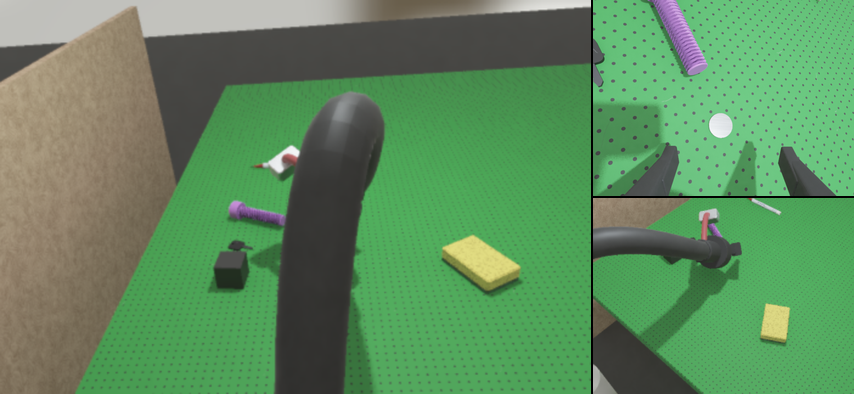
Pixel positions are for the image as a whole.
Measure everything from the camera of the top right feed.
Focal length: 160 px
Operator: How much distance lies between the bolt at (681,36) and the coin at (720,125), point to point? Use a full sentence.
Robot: Between the bolt at (681,36) and the coin at (720,125), the distance is 0.084 meters.
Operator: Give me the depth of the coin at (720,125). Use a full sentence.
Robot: The coin at (720,125) is at a depth of 0.148 meters.
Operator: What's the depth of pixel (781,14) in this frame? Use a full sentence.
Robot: The picture puts pixel (781,14) at a depth of 0.217 meters.
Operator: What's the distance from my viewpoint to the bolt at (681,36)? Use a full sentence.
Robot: From the viewpoint of this photo, the bolt at (681,36) is 0.136 meters away.
